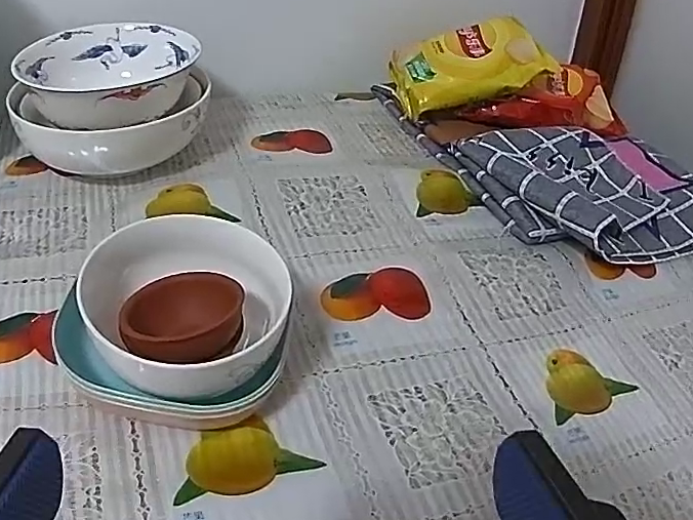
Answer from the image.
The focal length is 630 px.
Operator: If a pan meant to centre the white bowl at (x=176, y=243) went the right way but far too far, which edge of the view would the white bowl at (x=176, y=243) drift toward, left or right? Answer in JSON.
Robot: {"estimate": "right"}
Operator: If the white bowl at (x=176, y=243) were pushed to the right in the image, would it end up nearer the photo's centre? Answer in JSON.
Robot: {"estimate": "yes"}
